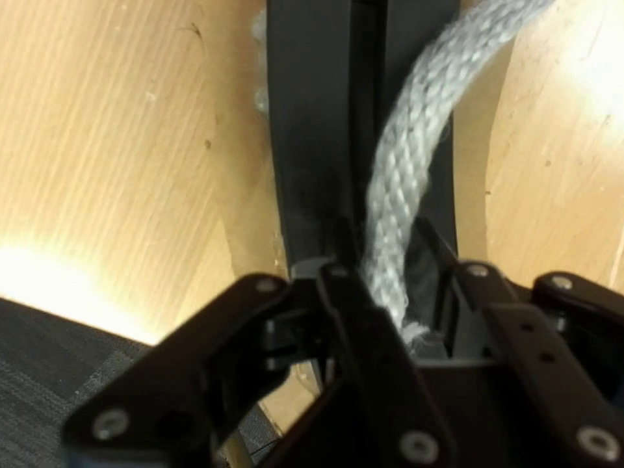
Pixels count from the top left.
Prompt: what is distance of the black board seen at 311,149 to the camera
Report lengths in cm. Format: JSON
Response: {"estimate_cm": 16.7}

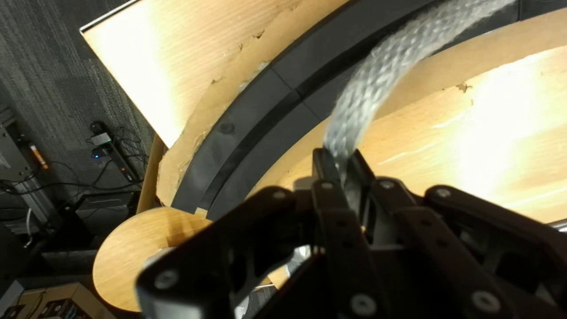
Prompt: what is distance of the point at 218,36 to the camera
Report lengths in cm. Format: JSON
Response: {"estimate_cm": 31.2}

